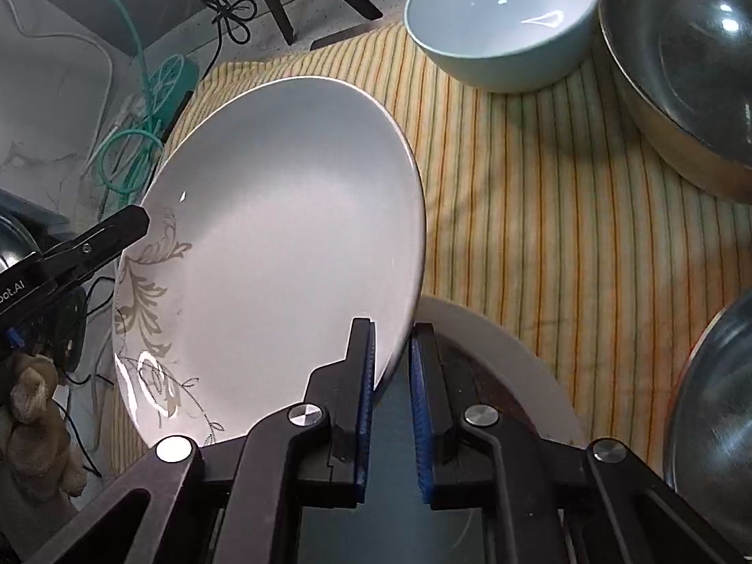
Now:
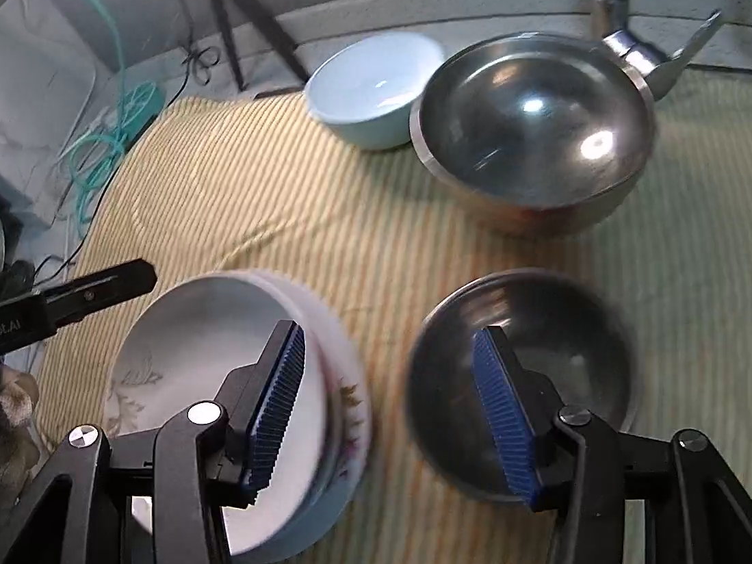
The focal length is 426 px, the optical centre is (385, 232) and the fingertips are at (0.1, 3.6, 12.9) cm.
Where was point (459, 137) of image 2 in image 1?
[658, 69]
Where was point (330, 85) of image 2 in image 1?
[434, 12]
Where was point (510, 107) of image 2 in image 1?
[707, 26]
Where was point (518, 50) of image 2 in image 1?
out of view
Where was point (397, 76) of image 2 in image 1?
out of view
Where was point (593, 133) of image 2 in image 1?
out of view
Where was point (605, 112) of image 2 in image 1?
out of view
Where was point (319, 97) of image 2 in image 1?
[422, 29]
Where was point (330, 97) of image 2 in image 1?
[440, 27]
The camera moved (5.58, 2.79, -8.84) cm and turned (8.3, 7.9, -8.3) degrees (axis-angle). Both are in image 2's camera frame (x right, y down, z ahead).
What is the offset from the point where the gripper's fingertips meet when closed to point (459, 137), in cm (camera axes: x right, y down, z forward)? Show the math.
In image 1: (658, 69)
Lens distortion: too large to triangulate
Depth by eye ≈ 25.7 cm
Right of the camera ≈ 4.6 cm
Down from the camera ≈ -5.9 cm
From the fingertips = (right, down, depth) - fingertips = (4.6, -5.9, 25.7) - (0.1, 3.6, 12.9) = (4.5, -9.5, 12.8) cm
Would closing now pinch that exact spot? no
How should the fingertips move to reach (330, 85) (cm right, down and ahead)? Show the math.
In image 1: (434, 12)
Lens distortion: too large to triangulate
Depth by eye ≈ 32.0 cm
Right of the camera ≈ -4.4 cm
Down from the camera ≈ -11.6 cm
From the fingertips = (right, down, depth) - fingertips = (-4.4, -11.6, 32.0) - (0.1, 3.6, 12.9) = (-4.5, -15.2, 19.1) cm
Would closing now pinch that exact spot? no
